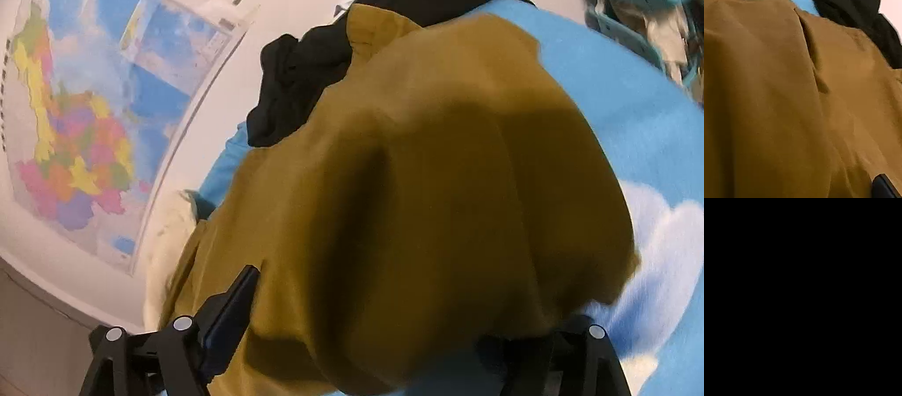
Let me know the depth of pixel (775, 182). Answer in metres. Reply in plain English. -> From the lens, pixel (775, 182) is about 0.076 meters away.
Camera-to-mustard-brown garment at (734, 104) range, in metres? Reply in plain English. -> The mustard-brown garment at (734, 104) lies at roughly 0.082 meters from the camera.
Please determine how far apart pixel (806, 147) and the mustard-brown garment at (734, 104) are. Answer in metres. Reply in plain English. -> In the real scene, pixel (806, 147) and the mustard-brown garment at (734, 104) are separated by 0.033 meters, point to point.
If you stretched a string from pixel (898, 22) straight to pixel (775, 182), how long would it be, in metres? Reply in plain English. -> The straight-line distance between pixel (898, 22) and pixel (775, 182) is 0.616 meters.
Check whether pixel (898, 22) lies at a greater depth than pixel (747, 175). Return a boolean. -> True
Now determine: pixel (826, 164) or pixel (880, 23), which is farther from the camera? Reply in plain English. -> Comparing pixel (826, 164) with pixel (880, 23), the object at greater depth is pixel (880, 23).
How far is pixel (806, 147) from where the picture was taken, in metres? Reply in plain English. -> Seen from the camera, pixel (806, 147) lies at a depth of 0.089 meters.
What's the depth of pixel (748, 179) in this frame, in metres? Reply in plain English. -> The distance from the camera to pixel (748, 179) is 0.073 meters.
